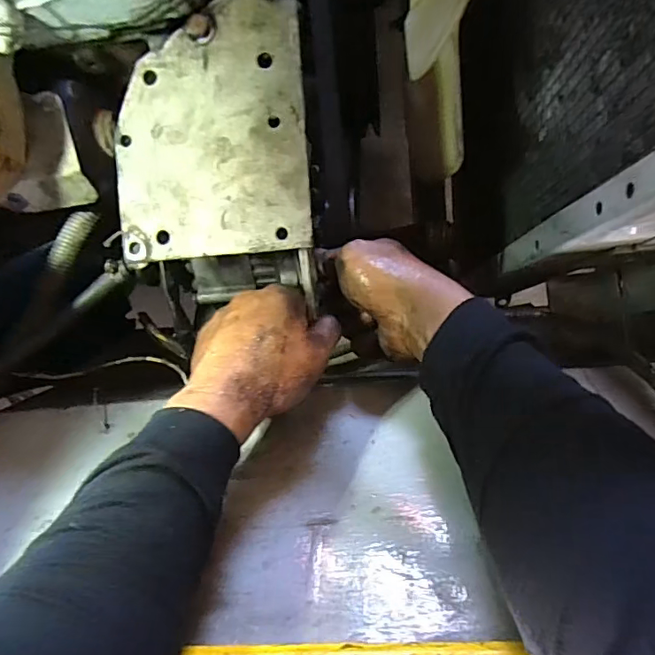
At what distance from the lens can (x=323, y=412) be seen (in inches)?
16.17

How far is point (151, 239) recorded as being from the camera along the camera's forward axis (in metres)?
0.385

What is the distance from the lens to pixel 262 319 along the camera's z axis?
1.133ft

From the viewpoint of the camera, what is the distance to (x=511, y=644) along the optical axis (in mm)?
246

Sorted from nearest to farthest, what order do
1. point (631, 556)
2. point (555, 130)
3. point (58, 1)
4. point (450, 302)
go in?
point (631, 556)
point (450, 302)
point (58, 1)
point (555, 130)

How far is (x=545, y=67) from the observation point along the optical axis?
0.434 meters

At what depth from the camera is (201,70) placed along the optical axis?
15.13 inches

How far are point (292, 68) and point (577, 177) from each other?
8.52 inches

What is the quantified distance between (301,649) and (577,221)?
0.321 metres

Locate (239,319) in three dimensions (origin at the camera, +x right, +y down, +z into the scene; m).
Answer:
(-0.060, -0.004, 0.351)

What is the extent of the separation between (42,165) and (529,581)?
465 millimetres

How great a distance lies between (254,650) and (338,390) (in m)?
0.219

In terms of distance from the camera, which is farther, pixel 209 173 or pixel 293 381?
pixel 209 173

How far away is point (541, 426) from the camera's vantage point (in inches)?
9.94

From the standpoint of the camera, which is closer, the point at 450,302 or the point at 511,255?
the point at 450,302

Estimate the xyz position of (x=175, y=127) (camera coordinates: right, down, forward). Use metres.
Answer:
(-0.110, -0.143, 0.385)

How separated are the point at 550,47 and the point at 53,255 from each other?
457 mm

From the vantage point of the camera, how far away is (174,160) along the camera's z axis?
0.386 meters

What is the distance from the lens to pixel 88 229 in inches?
19.21

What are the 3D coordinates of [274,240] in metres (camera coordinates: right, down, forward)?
(-0.038, -0.061, 0.374)

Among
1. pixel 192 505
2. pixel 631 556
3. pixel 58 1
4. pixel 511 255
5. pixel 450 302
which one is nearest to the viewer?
pixel 631 556

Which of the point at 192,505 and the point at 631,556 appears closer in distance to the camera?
the point at 631,556

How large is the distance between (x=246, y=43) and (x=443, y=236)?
18.68 inches
